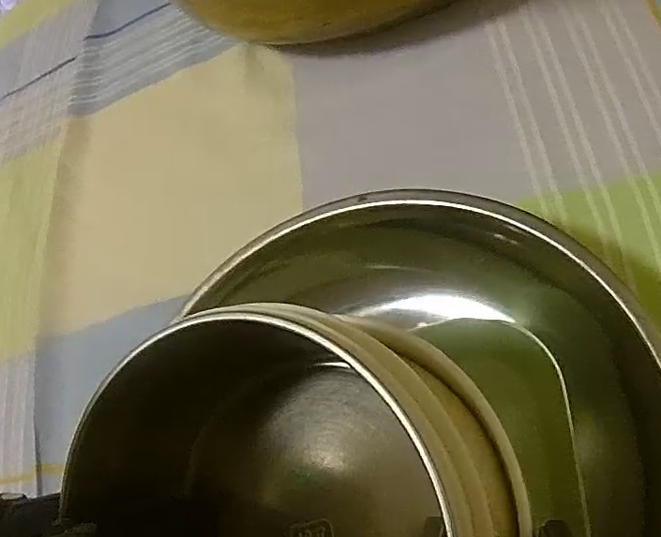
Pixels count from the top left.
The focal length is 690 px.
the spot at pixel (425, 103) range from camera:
30.7 cm
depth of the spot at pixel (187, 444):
17.4 cm
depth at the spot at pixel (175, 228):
34.7 cm
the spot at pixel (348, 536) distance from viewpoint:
16.0 cm
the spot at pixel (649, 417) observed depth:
18.4 cm
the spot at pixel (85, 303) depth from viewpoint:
35.8 cm
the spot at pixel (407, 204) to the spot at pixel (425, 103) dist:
8.3 cm
